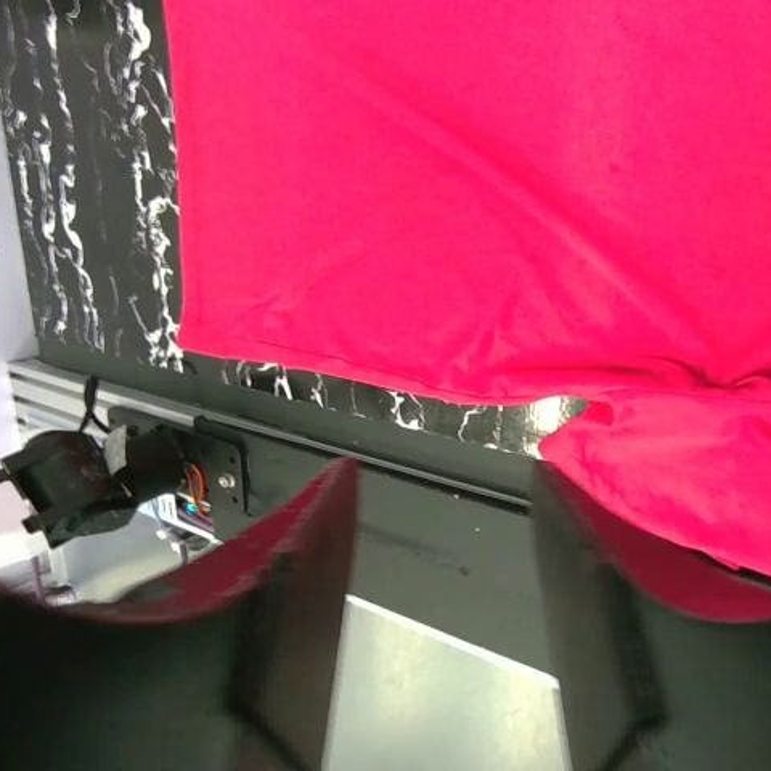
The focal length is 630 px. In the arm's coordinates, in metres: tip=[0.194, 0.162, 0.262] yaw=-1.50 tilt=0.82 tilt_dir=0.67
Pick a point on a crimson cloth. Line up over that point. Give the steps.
Crimson cloth: pixel (673, 212)
Spot straight below the gripper: (675, 342)
Error right in the picture ≈ -0.005 m
Error up in the picture ≈ 0.071 m
Picture right, in the arm's axes = (cos(yaw), sin(yaw)) = (cos(-1.50), sin(-1.50)) = (0.071, -0.997)
Picture up, in the arm's axes = (-sin(yaw), cos(yaw)) = (0.997, 0.071)
Move = error right × picture right + error up × picture up = -0.005 × (0.071, -0.997) + 0.071 × (0.997, 0.071) = (0.070, 0.010) m
New position = tip + move = (0.194, 0.162) + (0.070, 0.010) = (0.264, 0.172) m
Distance to move = √(0.070² + 0.010²) = 0.071 m
Lined up to begin with (within 0.02 m)? 0.071 ≥ 0.02, so no
